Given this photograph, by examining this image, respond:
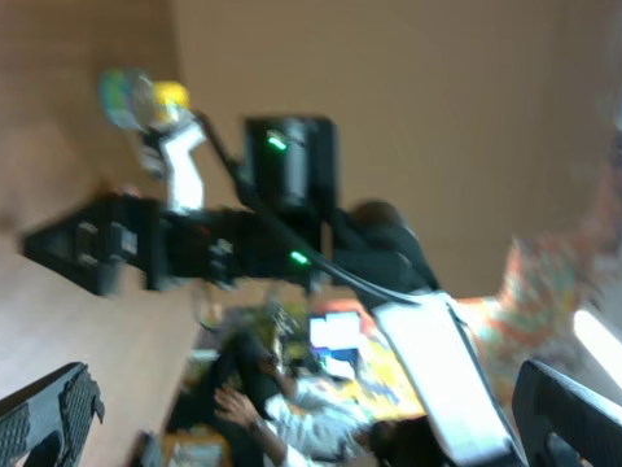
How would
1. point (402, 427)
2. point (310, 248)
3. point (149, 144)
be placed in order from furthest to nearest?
point (402, 427) > point (149, 144) > point (310, 248)

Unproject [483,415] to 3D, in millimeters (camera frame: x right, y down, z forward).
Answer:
(146, 154, 355)

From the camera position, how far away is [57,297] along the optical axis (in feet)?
1.299

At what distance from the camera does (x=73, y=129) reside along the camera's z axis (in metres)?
0.421

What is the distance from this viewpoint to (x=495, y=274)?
0.857m

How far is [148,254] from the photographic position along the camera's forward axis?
0.938 ft

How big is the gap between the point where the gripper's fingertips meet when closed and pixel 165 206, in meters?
0.232

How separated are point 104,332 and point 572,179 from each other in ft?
2.623

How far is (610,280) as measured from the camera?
202.5cm

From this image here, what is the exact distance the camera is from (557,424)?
7.8 cm

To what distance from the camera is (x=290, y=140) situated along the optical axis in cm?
28.6

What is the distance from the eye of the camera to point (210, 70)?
0.733m

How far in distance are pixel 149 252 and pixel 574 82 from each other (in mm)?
732

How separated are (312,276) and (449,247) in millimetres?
585

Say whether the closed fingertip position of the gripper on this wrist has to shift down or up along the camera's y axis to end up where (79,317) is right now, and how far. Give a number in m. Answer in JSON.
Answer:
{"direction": "down", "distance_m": 0.053}

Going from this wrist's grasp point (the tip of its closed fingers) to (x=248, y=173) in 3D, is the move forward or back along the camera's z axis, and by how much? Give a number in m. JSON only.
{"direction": "forward", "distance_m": 0.207}

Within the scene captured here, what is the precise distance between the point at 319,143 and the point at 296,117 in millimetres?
24

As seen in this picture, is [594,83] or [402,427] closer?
[402,427]

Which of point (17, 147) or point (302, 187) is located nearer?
point (302, 187)

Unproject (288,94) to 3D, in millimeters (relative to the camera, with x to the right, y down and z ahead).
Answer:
(-40, -246, 741)

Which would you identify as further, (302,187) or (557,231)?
(557,231)

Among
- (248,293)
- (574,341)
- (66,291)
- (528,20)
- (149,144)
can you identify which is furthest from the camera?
(574,341)

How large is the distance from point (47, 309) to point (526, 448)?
411 millimetres

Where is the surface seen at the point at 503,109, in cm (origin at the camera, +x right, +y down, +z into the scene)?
(33.2, -21.3, 72.6)

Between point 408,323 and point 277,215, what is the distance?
0.422 feet

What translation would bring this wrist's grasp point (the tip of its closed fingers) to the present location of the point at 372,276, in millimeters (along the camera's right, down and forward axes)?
(45, -3, 202)

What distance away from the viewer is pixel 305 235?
306mm
